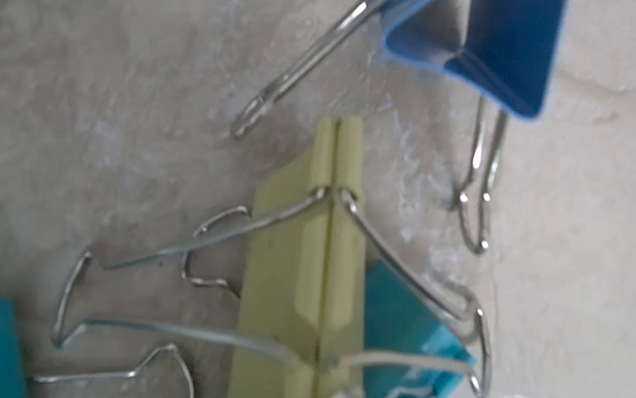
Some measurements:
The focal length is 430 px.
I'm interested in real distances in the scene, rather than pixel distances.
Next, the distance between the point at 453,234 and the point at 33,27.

approx 10.3 centimetres

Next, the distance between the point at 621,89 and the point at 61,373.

approx 14.9 centimetres

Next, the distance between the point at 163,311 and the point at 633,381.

approx 12.3 centimetres

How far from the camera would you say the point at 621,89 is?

About 10.6 centimetres.

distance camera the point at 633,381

Roughly 11.4 centimetres from the viewpoint.

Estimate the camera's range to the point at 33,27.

About 9.1 centimetres.

